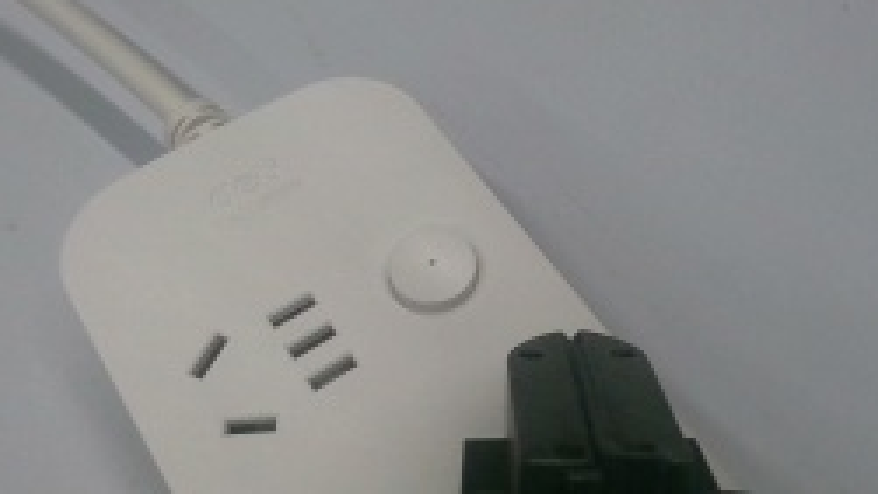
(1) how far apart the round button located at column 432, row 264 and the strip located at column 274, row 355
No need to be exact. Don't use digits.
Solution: Three centimetres
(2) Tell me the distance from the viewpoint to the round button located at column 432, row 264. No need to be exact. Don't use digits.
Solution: Twelve centimetres
